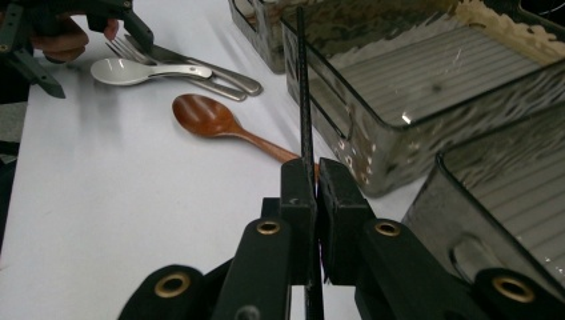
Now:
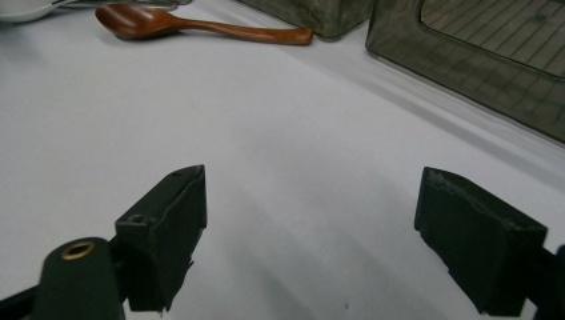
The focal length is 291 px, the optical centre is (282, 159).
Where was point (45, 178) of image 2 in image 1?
[90, 279]
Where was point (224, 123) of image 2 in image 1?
hidden
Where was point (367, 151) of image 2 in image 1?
out of view
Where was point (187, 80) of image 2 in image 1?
[223, 203]
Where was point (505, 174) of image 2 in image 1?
out of view
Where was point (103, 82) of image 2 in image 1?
[159, 179]
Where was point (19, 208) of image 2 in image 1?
[65, 305]
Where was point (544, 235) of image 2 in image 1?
on the gripper
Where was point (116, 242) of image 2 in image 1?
on the gripper
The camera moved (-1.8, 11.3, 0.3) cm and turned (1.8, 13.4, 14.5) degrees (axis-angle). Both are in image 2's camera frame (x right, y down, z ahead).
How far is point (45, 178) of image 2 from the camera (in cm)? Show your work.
In image 1: (90, 279)
Lens distortion: small
Without the rotation = (90, 279) rotated by (-1.8, -13.4, -14.5) degrees = (18, 380)
Disparity in y = 380 − 178 = 202 px
Pixels from centre = 380 − 159 = 221 px
Depth = (focal length × move down − pixels from centre × move ahead) / disparity = (291 × 11.3 − 221 × 0.3) / 202 = (3288.3 − 66.3) / 202 = 3222 / 202 = 16.0 cm
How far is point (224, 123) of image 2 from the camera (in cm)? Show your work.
In image 1: hidden, so can't triangulate
Depth by eye ≈ 17.4 cm
